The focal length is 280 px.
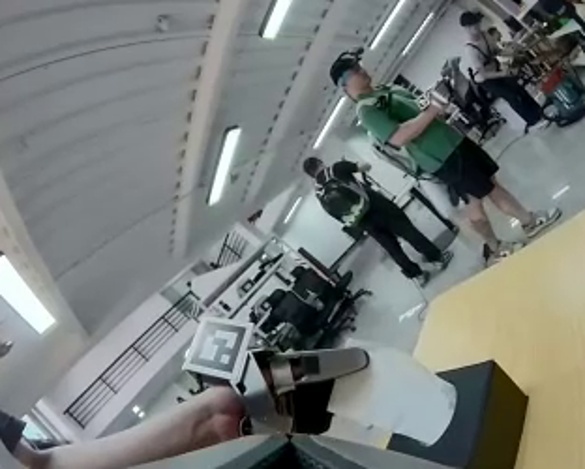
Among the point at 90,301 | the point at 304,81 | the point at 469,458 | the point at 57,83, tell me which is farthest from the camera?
the point at 304,81

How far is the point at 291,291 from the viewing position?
4.03 meters

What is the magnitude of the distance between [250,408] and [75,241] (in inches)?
116.44

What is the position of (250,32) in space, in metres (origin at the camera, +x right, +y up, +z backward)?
(-0.393, 1.972, -2.567)

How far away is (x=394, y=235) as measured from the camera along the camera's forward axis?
2.69m

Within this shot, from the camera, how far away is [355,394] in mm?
268

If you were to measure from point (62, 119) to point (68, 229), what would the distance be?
1.06 m

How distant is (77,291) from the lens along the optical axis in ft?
9.06

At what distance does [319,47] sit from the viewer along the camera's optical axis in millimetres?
3633

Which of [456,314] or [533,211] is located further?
[533,211]

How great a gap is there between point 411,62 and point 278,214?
360.6 cm

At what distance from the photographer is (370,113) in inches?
63.94

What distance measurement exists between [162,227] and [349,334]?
285.0cm

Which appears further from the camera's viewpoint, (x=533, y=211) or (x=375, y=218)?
(x=375, y=218)

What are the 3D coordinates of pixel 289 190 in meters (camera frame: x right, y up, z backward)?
(-0.046, 0.731, -4.746)

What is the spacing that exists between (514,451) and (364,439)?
67.29 inches

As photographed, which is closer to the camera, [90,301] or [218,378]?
[218,378]

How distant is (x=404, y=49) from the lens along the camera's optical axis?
15.182 feet

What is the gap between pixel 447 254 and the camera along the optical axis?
104.77 inches

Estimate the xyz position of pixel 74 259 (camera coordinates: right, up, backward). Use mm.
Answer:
(-2214, -170, -2472)

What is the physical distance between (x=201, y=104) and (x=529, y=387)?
309.4cm

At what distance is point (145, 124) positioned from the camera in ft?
7.68

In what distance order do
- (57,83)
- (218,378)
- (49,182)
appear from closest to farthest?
(218,378) < (57,83) < (49,182)
